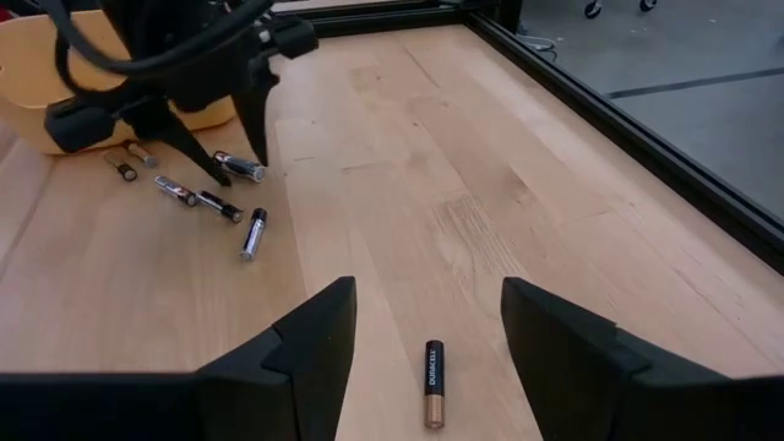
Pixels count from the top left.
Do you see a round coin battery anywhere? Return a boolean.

False

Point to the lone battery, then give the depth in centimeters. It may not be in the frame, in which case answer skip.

(x=431, y=382), 20 centimeters

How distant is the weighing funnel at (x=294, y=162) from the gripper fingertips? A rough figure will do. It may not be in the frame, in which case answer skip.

skip

